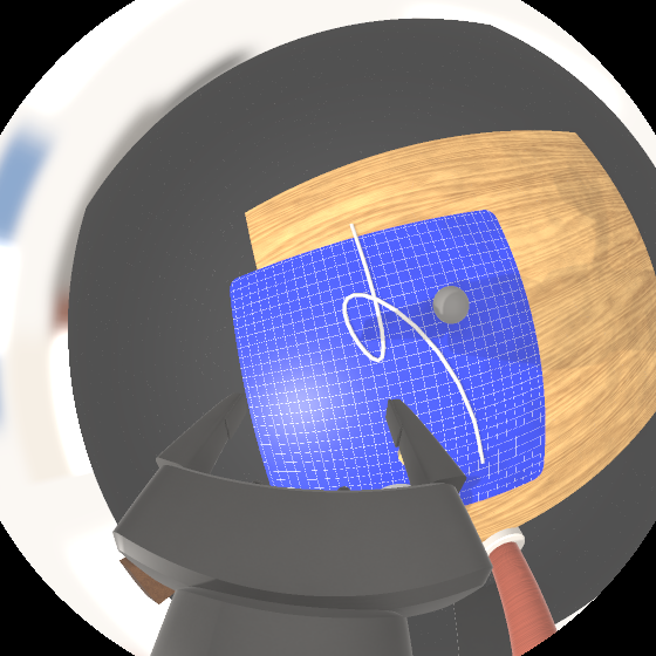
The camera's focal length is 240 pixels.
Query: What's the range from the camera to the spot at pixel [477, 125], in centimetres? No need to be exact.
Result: Looks like 93 cm.
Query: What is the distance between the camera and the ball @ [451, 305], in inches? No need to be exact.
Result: Its depth is about 9 in.
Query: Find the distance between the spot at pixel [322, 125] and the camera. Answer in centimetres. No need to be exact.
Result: 120 cm, roughly.
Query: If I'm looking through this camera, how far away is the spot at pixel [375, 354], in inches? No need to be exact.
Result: The spot at pixel [375, 354] sits about 12 in away.
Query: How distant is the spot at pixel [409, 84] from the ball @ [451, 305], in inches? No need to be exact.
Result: roughly 84 in
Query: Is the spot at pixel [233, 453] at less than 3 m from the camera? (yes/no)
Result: yes
